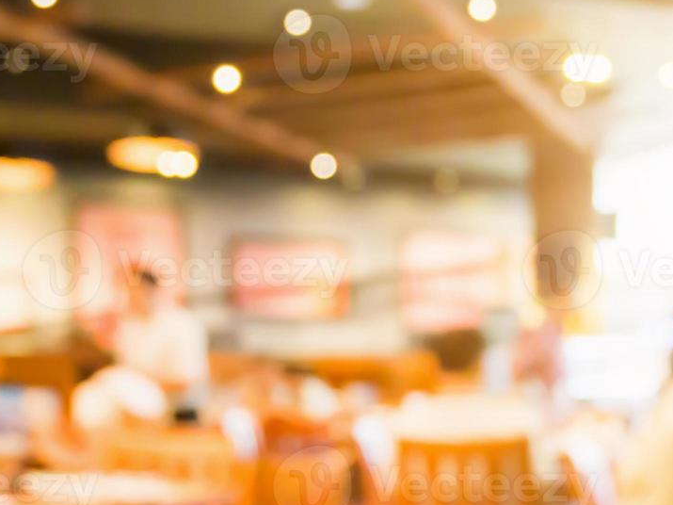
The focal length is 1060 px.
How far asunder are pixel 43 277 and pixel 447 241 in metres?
5.31

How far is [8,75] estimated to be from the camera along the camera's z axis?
9.90 meters

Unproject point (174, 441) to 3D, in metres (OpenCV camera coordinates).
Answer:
(-0.50, 0.59, 3.31)

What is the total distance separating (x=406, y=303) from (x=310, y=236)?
1.71 m

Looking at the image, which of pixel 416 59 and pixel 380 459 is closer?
pixel 380 459

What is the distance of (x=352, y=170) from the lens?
12542 millimetres

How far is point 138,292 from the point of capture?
5501 millimetres

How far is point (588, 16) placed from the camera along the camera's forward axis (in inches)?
283

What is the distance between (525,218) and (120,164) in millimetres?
6217

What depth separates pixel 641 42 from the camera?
7683mm

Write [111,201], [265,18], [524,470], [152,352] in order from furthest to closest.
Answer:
[111,201]
[265,18]
[152,352]
[524,470]

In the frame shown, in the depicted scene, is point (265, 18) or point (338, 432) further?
point (265, 18)

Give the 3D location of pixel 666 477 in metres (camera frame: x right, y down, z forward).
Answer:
(0.78, 0.53, 2.47)

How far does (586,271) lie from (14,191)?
5.63 m

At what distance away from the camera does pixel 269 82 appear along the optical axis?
872 centimetres

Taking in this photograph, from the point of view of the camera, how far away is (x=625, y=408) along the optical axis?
20.1ft

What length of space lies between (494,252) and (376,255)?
6.29ft

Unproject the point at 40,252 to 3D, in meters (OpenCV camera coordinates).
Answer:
(-2.98, 0.00, 10.83)

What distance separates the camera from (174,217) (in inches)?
462

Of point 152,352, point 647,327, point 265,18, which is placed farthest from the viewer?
point 647,327

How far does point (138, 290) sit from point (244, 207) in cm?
675

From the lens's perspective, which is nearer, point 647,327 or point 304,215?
point 647,327

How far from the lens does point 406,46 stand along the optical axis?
25.0ft
